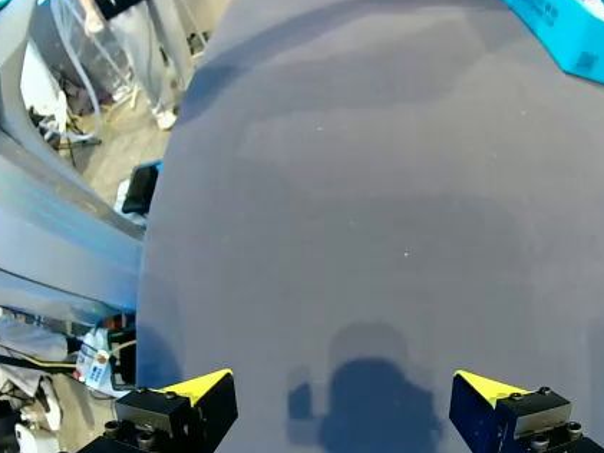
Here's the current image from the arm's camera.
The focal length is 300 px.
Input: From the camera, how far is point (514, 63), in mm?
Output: 344 mm.
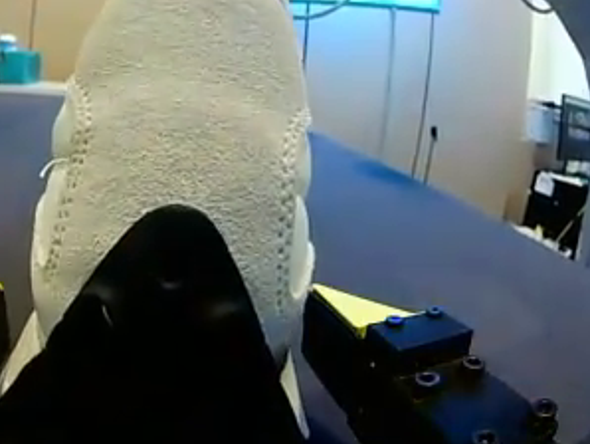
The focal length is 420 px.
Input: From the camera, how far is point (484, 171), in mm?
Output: 2669 mm.
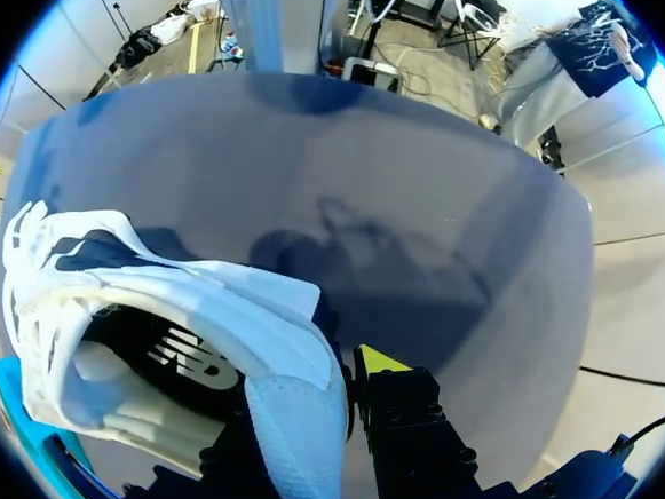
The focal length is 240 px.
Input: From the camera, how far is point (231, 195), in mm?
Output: 224 mm.
